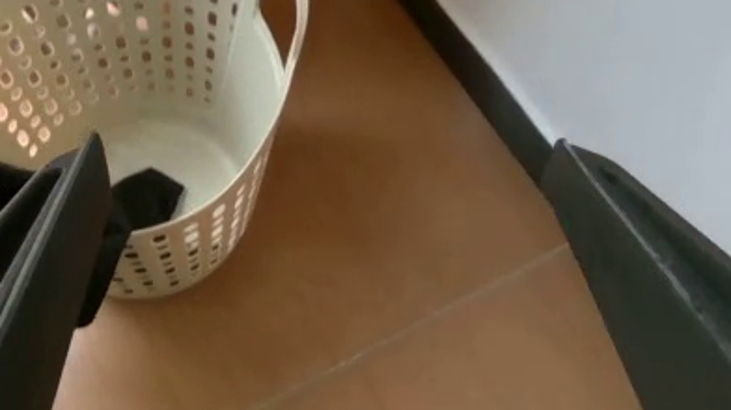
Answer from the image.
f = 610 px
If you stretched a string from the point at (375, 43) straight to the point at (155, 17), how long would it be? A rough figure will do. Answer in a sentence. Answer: The distance separating the point at (375, 43) and the point at (155, 17) is roughly 41 centimetres.
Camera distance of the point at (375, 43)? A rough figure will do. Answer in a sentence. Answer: The point at (375, 43) sits 105 centimetres from the camera.
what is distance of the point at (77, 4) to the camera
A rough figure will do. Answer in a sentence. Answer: The estimated depth of the point at (77, 4) from the camera is 69 centimetres.
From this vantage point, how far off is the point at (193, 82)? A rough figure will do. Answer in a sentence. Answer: The camera's distance to the point at (193, 82) comes out to 85 centimetres.
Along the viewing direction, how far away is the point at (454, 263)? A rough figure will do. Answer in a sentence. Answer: From where the picture was taken, the point at (454, 263) is about 92 centimetres away.
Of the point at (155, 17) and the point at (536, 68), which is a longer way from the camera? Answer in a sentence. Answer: Of the two, the point at (155, 17) and the point at (536, 68), the farther is the point at (536, 68).
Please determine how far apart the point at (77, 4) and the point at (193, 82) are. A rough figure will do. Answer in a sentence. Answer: As the crow flies, the point at (77, 4) to the point at (193, 82) is 20 centimetres.
